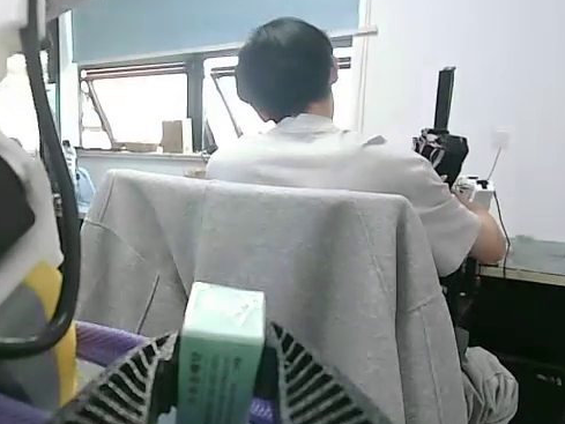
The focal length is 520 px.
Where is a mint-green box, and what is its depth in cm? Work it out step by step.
Location: (221, 374)
Edges: (178, 365), (256, 378)
Apparent size = √((256 − 178)² + (378 − 365)²) = 79 px
Real size ≈ 1.9 cm
Depth = focal length × real size / apparent size = 520 × 1.9 / 79 = 12.5 cm
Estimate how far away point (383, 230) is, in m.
0.601
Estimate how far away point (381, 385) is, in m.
0.592
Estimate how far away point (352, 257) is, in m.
0.599
